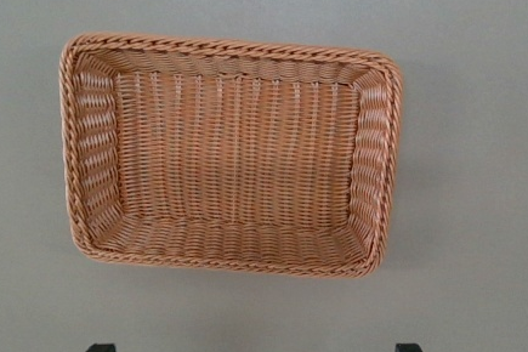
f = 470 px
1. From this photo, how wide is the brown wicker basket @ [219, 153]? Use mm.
I'd say 242 mm.
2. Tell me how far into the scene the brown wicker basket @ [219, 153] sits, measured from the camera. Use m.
Depth: 0.551 m.
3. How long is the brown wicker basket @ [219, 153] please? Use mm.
Approximately 343 mm.
